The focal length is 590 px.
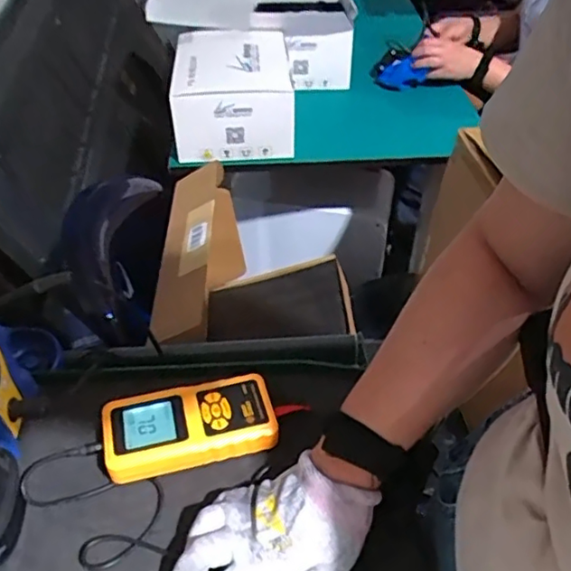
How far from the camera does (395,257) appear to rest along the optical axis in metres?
1.376

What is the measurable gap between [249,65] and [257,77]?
0.100 ft

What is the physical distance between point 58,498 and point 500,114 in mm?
433

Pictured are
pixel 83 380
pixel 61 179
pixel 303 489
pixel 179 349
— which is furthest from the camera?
pixel 61 179

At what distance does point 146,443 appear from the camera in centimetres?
48.8

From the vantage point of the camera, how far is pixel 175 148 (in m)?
0.939

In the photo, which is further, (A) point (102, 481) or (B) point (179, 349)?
(B) point (179, 349)

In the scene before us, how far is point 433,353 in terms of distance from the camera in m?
0.424

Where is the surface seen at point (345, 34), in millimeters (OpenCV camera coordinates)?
(111, -463, 1097)

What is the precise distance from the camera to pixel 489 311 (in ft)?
1.393

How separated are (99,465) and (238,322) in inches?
18.23

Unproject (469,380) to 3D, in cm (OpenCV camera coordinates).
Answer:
(13.3, 6.9, 42.9)

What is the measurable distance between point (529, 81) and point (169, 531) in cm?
39.9

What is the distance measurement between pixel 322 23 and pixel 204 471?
2.893ft

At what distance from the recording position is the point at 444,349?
424 millimetres

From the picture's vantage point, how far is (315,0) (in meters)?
1.242

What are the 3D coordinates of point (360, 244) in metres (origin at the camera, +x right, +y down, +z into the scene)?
(0.162, -0.088, 1.273)

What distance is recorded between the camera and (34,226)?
40.43 inches

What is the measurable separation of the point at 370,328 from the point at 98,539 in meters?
0.781

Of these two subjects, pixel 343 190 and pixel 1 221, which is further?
pixel 343 190

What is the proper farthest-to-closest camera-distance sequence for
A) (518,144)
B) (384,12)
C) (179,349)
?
1. (384,12)
2. (179,349)
3. (518,144)

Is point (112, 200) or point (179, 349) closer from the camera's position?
point (179, 349)

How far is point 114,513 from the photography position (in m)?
0.472
